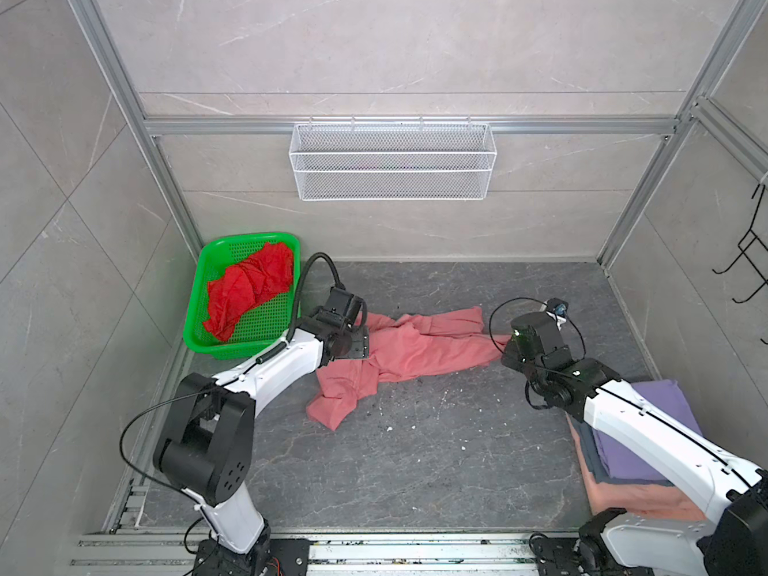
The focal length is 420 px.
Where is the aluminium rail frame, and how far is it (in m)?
(406, 567), 0.753 m
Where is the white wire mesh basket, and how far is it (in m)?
(327, 166), 0.898 m
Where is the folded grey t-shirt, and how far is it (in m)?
(599, 472), 0.802 m
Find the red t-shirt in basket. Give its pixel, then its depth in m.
(272, 268), 1.147 m
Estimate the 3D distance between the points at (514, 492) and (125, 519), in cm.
76.0
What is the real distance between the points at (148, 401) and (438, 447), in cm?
69.4
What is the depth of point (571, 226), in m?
1.18
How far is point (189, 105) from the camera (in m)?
0.91
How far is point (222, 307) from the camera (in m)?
1.03
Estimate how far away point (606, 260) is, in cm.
124.5
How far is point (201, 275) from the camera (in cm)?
108.6
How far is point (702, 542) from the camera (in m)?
0.47
